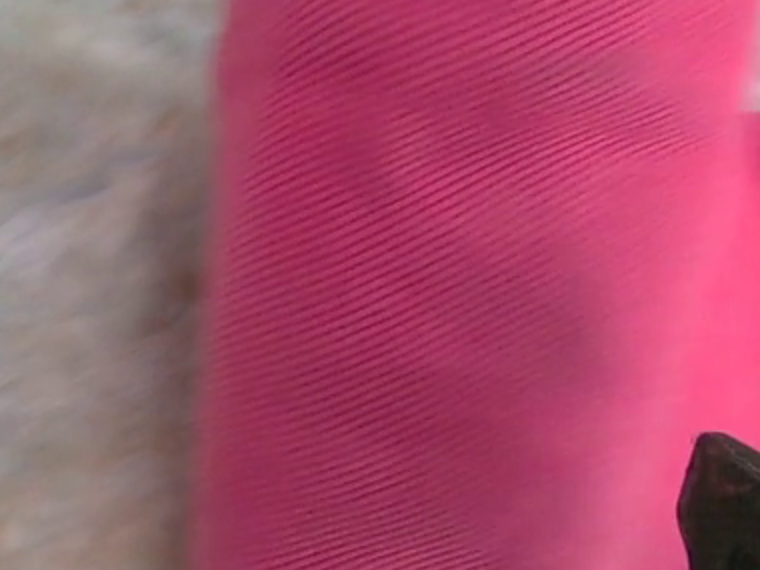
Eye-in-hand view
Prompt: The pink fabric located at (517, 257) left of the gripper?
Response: No

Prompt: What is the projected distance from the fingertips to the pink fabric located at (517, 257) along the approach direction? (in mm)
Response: 20 mm in the pointing direction.

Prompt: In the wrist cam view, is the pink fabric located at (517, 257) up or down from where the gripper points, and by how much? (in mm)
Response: Around 20 mm up, I think.

